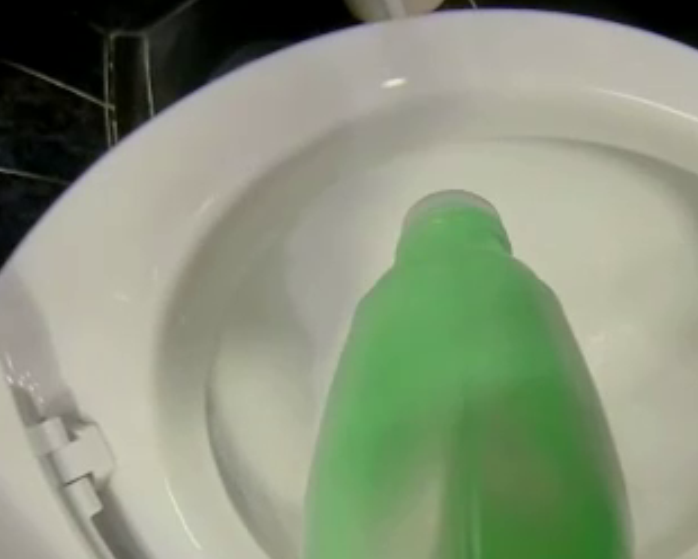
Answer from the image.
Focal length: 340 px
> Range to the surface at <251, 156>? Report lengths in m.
From where the picture was taken, the surface at <251, 156> is about 0.143 metres away.
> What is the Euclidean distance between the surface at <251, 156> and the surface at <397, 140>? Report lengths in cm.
A straight line from the surface at <251, 156> to the surface at <397, 140> would be 5.8 centimetres long.
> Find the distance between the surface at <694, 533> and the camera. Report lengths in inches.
The surface at <694, 533> lies at roughly 3.8 inches from the camera.
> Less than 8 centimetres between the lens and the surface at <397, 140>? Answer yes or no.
No
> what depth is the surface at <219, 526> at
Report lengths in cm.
From the lens, the surface at <219, 526> is about 15.9 centimetres away.
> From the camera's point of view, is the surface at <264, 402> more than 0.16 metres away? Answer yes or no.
Yes
